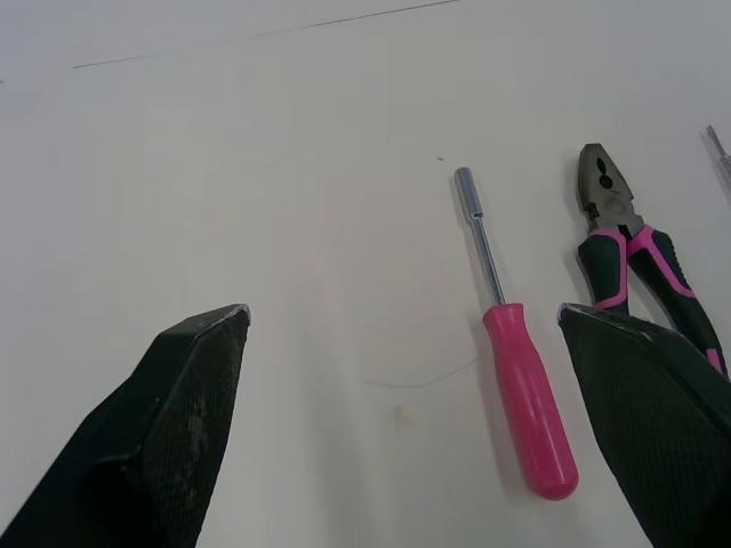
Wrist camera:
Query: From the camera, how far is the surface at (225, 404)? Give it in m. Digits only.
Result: 0.086
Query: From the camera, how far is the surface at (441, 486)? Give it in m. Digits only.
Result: 0.203
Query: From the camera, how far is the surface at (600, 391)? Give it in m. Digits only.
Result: 0.086
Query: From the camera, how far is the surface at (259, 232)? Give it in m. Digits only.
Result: 0.255
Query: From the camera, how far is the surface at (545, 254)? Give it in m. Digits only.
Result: 0.247
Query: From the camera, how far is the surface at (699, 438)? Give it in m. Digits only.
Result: 0.061
